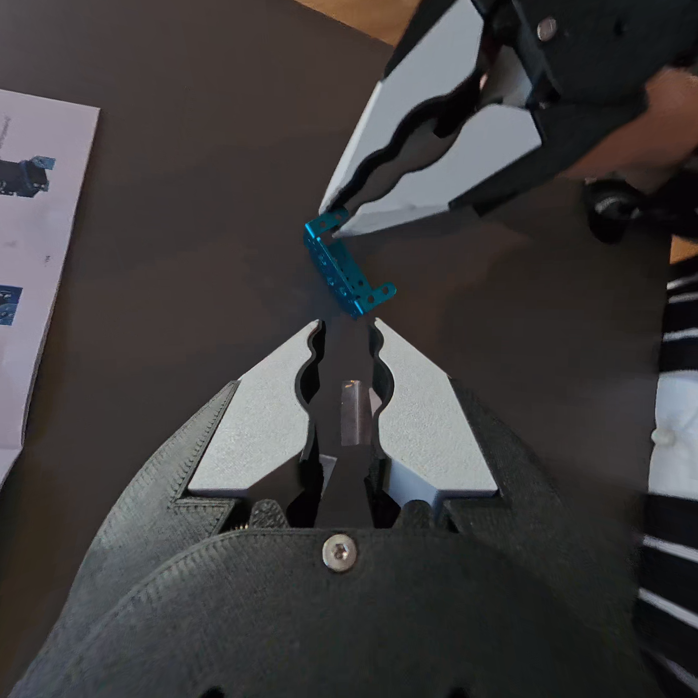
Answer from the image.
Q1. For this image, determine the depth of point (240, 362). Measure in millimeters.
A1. 180 mm

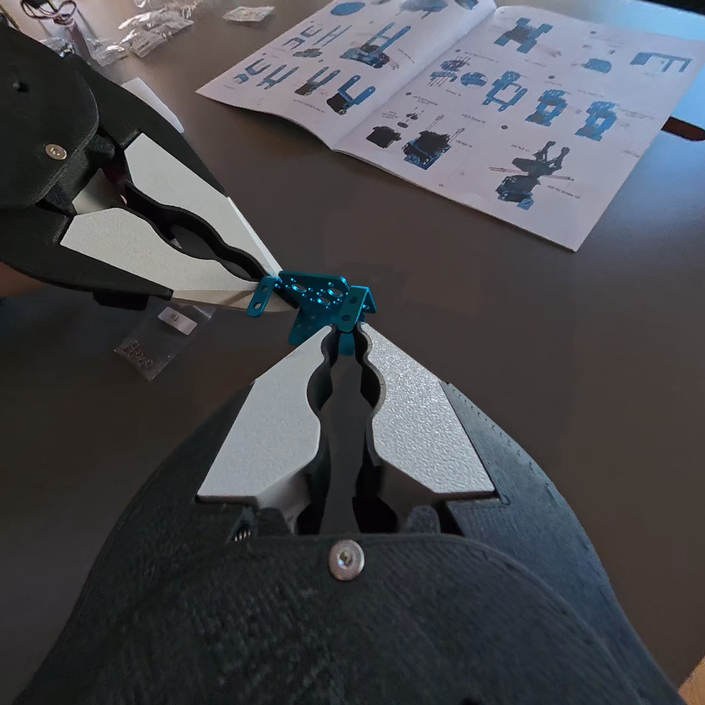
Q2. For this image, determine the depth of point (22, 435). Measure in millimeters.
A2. 179 mm

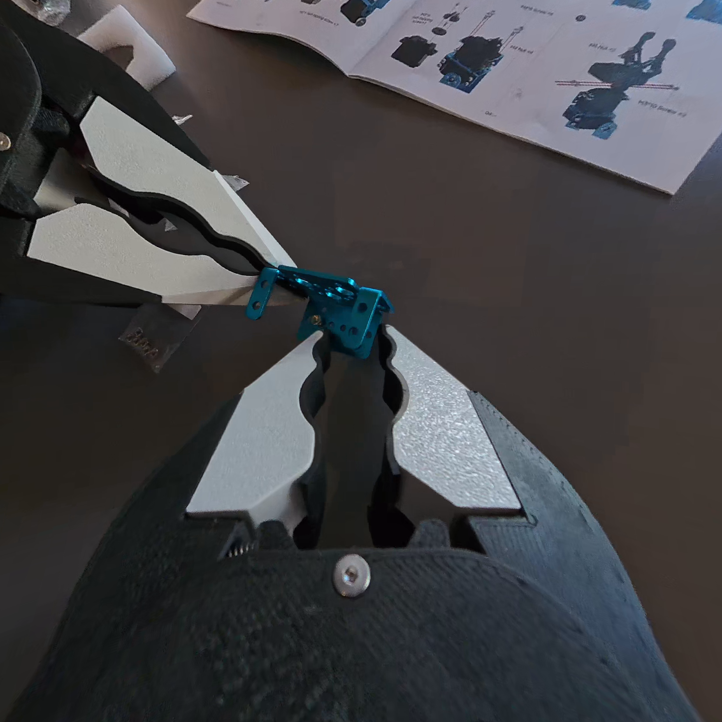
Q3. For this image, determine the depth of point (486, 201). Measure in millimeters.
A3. 169 mm

